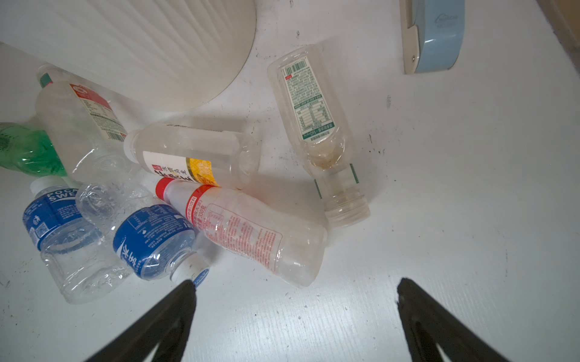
**how far should the hand go to the side and up or down to be in front of the red label at (83, 92)**
27.2 cm to the left, then 5.9 cm up.

**What's the along-axis gap between the gripper tips and the red label at (83, 92)?**
Approx. 21.9 cm.

